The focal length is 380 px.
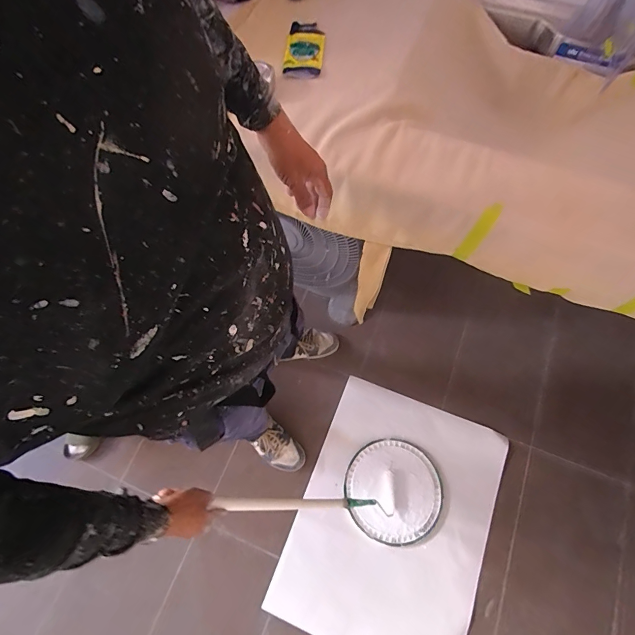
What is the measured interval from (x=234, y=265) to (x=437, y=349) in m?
1.249

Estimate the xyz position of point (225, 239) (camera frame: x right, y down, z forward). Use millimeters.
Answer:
(-66, -56, 276)

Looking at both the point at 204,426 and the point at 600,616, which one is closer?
the point at 204,426

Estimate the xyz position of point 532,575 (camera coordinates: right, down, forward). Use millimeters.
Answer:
(669, 803, 1186)

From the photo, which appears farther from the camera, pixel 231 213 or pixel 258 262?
pixel 258 262

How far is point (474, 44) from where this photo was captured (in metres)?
0.796

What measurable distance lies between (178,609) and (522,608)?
42.91 inches

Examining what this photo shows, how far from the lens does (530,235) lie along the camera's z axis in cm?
55.6

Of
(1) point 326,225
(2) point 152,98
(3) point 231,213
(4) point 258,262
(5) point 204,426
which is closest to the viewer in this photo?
(2) point 152,98

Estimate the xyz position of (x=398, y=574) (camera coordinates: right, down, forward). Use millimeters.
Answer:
(247, 777, 1153)

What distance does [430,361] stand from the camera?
140.9 centimetres

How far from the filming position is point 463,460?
127.9 centimetres

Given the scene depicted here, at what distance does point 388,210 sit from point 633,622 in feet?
4.722

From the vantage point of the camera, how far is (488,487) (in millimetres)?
1253

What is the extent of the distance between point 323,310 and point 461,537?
0.891m

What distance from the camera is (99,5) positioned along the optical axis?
0.151 m

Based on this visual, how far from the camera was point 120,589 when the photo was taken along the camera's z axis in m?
1.446

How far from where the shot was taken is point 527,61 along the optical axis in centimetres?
79.1

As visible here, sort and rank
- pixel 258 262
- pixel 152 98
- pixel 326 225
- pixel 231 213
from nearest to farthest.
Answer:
pixel 152 98 → pixel 231 213 → pixel 258 262 → pixel 326 225

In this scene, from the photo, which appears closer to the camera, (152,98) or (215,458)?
(152,98)

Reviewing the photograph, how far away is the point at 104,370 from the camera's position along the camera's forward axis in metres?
0.203

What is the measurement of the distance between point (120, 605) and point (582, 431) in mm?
1791

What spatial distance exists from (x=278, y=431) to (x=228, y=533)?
0.384m
